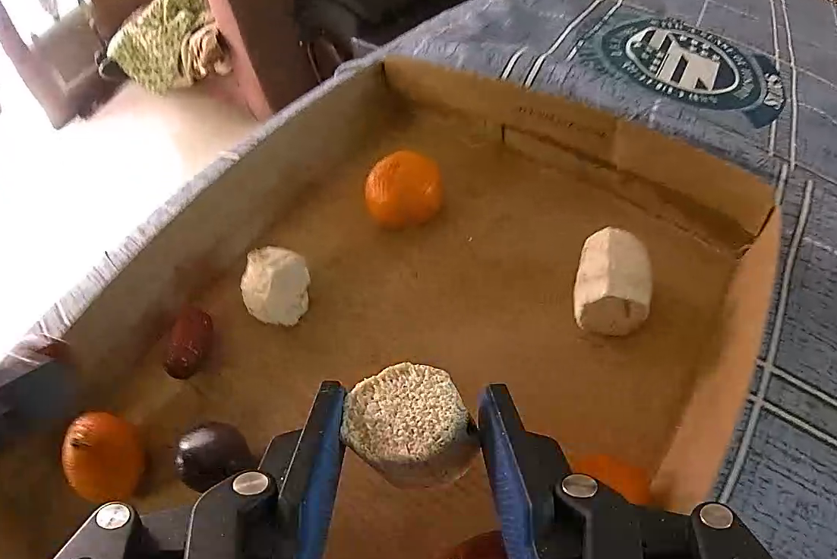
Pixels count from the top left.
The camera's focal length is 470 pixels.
[request] Is the dark plum on the right-hand or left-hand side of the shallow cardboard box at [721, 176] in this picture?
A. right
B. left
[reply] B
[request] From the pale round chunk at [405, 427] to the dark plum at [212, 453]: what is the 3D move in camera-relative left/right, up/down and forward/back?
A. 6 cm left / 2 cm down / 3 cm forward
B. 6 cm left / 2 cm up / 3 cm forward
C. 6 cm right / 2 cm up / 3 cm forward
D. 6 cm right / 2 cm down / 3 cm forward
[reply] A
[request] Should the pale round chunk go down or up in the frame in order to reach the shallow cardboard box at [721, 176]?
A. down
B. up
[reply] B
